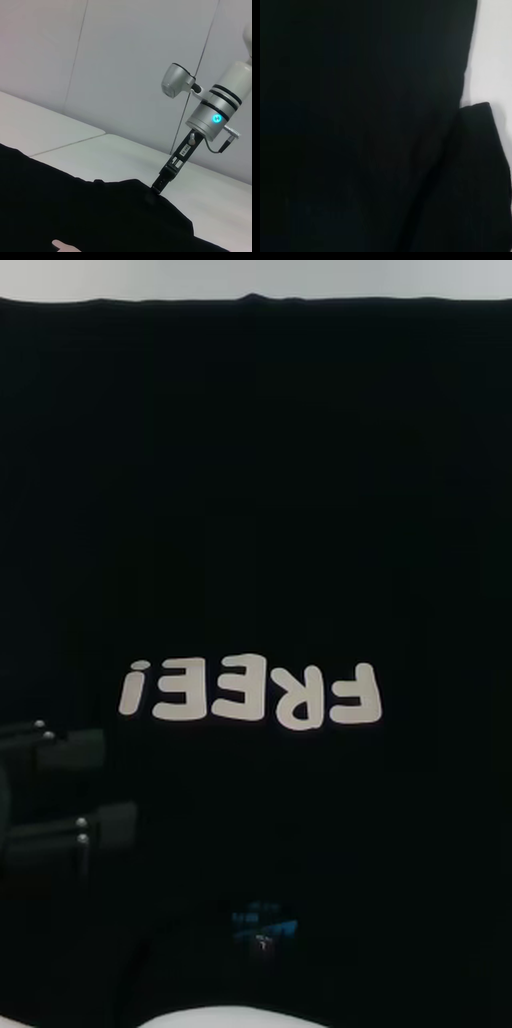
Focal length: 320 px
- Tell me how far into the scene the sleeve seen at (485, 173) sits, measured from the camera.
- 20.4 centimetres
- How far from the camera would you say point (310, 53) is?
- 27.4 centimetres
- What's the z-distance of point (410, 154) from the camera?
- 22.1 centimetres
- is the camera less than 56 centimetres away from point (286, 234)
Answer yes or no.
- Yes
